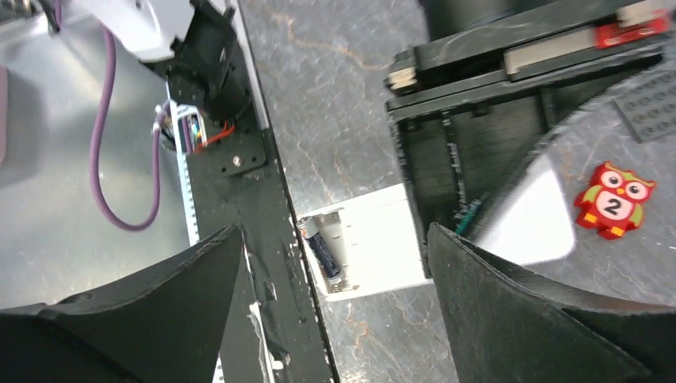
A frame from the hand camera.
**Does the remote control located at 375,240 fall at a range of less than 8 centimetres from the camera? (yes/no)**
no

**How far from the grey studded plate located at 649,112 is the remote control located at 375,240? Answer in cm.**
approximately 37.8 centimetres

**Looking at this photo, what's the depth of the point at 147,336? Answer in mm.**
approximately 76 millimetres

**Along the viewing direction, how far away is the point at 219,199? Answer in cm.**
approximately 41.9 centimetres

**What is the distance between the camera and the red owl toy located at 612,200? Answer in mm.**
approximately 337 millimetres

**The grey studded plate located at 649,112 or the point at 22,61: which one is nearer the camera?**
the grey studded plate located at 649,112

